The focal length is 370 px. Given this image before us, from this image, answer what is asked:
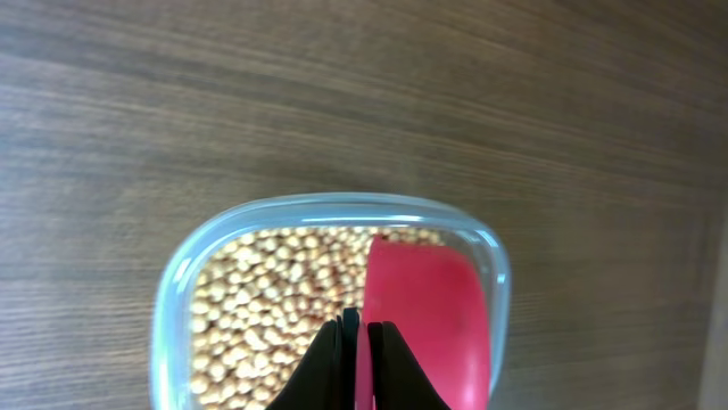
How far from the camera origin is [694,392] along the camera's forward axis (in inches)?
16.66

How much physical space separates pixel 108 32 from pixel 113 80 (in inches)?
0.87

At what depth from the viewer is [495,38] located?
0.869 feet

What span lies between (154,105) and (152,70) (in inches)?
0.68

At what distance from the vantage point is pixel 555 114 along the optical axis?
0.296m

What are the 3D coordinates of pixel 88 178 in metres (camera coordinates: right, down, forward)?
(-0.131, -0.012, 0.176)

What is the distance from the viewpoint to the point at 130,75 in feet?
0.587

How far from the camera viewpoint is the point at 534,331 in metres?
0.309

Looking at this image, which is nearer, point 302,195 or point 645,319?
point 302,195

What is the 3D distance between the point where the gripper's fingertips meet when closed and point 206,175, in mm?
140

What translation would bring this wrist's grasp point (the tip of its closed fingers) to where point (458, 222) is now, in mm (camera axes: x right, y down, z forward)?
(48, -26, 85)

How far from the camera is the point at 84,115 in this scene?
173mm

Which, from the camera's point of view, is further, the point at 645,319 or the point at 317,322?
the point at 645,319

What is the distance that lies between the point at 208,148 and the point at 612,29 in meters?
0.341

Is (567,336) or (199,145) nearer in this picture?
(199,145)

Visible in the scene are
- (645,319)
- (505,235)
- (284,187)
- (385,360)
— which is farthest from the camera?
(645,319)

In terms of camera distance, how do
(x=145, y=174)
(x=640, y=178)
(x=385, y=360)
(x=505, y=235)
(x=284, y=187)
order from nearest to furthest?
(x=385, y=360) → (x=145, y=174) → (x=284, y=187) → (x=505, y=235) → (x=640, y=178)

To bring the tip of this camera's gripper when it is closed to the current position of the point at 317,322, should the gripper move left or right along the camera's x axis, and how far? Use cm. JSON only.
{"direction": "left", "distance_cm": 2.2}

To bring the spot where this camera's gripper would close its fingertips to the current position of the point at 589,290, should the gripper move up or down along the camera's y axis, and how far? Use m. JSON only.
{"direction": "down", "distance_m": 0.044}

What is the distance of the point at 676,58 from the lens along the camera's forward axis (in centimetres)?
35.2

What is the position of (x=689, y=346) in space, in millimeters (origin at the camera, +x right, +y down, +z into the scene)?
(371, 160, 411)

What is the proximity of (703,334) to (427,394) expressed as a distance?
539 mm

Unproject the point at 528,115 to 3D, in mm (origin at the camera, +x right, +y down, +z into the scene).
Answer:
(130, -69, 285)

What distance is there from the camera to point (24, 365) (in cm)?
17.3

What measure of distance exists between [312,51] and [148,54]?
85 mm

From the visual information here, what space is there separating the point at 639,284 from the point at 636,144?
0.139 meters

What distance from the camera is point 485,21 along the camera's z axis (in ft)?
0.852
